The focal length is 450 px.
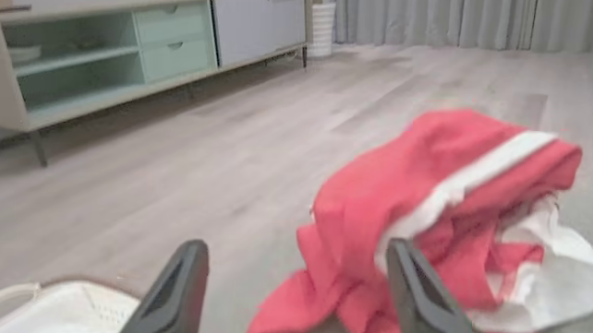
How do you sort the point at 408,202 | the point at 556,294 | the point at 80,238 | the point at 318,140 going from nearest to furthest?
the point at 408,202 → the point at 556,294 → the point at 80,238 → the point at 318,140

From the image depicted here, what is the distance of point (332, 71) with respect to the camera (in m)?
2.953

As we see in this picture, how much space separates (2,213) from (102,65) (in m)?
0.894

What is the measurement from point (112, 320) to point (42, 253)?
50.5 cm

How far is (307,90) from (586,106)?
1.299 metres

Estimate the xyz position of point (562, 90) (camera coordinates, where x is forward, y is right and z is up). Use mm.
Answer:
(2244, 1303, 368)

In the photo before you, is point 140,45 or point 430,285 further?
point 140,45

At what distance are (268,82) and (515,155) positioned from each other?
2.501m

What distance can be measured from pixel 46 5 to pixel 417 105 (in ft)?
5.300

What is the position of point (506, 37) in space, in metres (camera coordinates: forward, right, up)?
(3.466, 1.563, 0.955)

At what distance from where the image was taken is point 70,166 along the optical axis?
1.582m

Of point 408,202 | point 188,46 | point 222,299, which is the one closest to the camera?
point 408,202

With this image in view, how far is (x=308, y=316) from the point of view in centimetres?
25.1

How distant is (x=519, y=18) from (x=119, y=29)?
2.827 metres

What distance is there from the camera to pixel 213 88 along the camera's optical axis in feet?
8.620

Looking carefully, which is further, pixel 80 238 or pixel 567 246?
pixel 80 238

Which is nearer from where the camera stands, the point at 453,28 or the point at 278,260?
the point at 278,260

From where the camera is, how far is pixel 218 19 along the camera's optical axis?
88.41 inches

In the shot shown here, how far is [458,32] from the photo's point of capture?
3.611 m

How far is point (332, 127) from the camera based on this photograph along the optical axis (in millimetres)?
1856

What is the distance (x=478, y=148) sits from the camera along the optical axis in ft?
0.902

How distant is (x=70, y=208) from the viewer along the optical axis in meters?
1.275

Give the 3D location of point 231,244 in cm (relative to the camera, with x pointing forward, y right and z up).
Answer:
(105.6, -15.3, -18.7)
